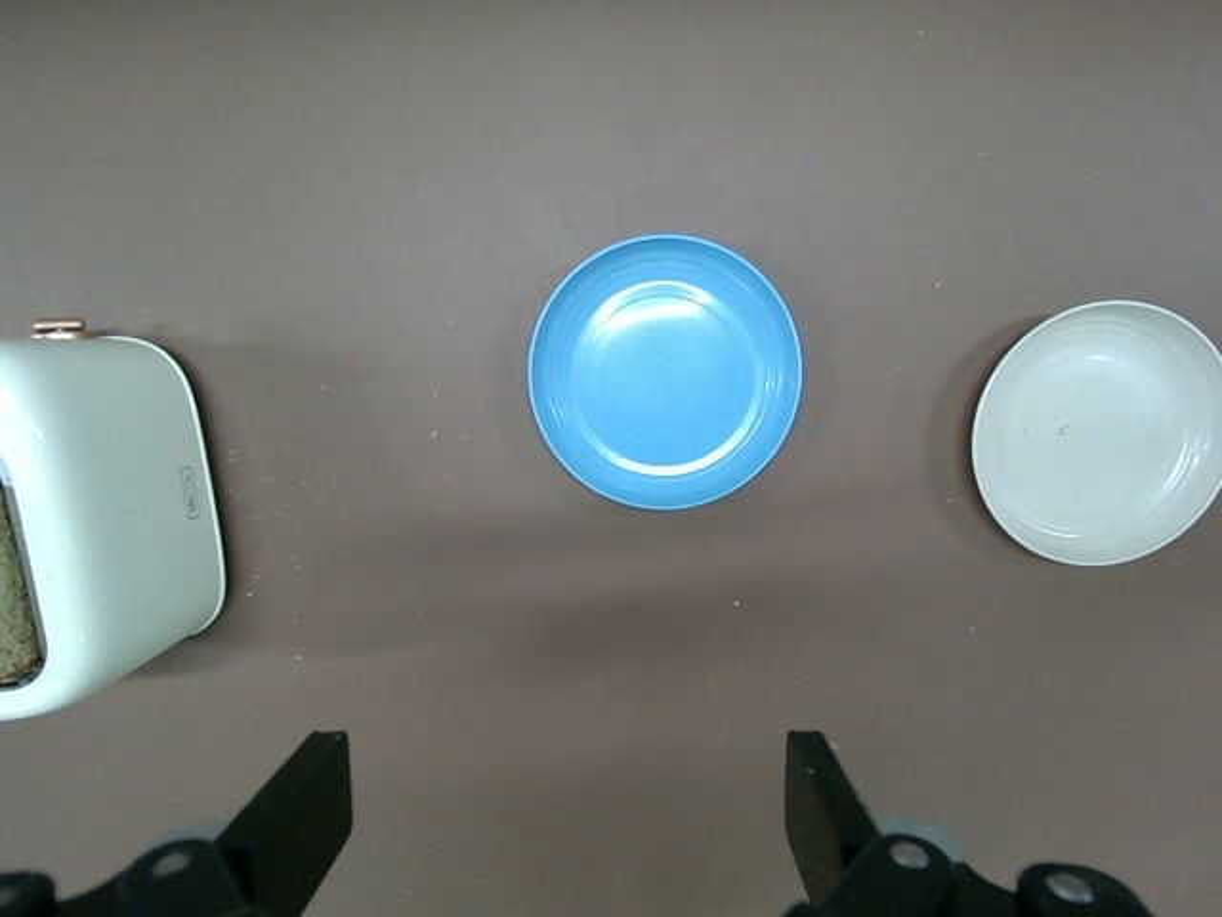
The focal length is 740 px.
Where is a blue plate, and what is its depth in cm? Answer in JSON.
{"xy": [663, 348], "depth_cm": 55.1}
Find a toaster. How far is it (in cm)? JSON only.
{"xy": [111, 562], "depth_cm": 44.6}
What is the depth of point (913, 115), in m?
0.53
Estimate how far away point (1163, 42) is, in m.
0.53
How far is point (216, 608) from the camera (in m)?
0.57
